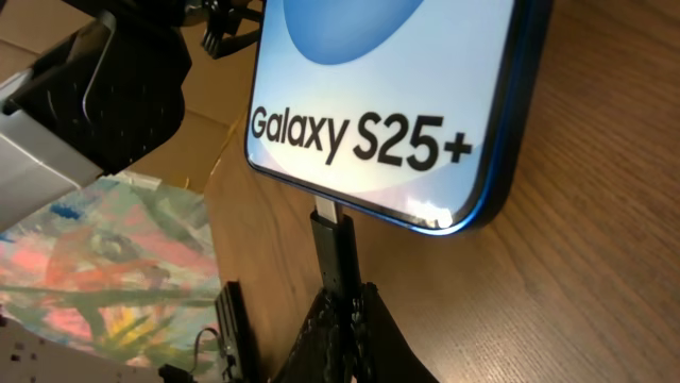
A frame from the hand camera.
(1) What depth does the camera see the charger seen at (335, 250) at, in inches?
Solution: 3.3 inches
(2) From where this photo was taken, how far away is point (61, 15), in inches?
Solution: 22.7 inches
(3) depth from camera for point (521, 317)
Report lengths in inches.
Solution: 10.6 inches
